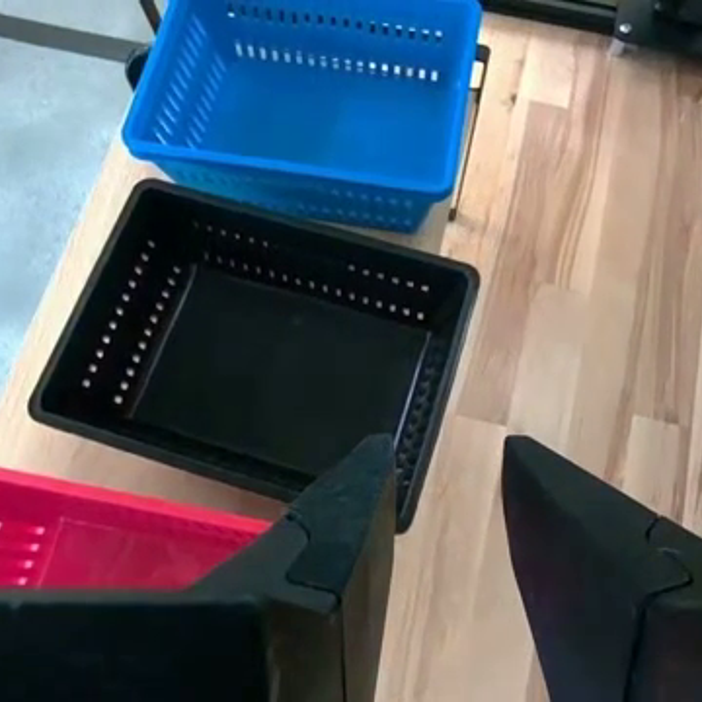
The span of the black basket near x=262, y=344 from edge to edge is 0.154 metres.
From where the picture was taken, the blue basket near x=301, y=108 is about 0.352 metres away.
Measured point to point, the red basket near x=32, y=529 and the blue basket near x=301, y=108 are 0.250 metres apart.
